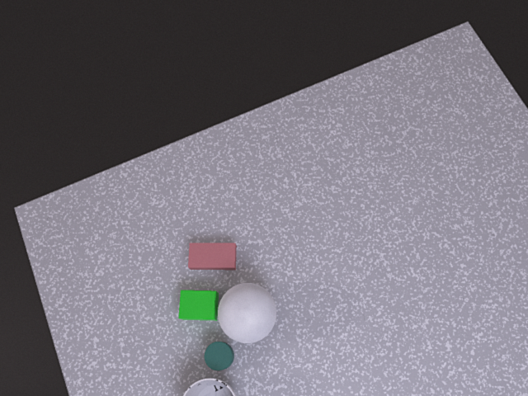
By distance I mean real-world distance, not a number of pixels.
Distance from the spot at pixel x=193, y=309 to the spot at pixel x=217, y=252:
73mm
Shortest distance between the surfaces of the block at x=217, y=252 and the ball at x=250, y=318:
26mm
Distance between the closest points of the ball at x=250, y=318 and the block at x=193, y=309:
6mm
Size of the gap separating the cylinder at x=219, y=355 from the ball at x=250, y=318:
8mm
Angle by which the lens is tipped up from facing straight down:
18°
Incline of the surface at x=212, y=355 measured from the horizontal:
0°
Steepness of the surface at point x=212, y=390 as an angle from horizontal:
1°
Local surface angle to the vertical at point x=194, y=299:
90°
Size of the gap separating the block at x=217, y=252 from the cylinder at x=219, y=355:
85mm
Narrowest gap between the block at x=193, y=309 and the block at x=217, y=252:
28mm
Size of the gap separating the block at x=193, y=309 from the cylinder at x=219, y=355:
25mm
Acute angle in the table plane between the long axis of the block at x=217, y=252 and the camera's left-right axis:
1°
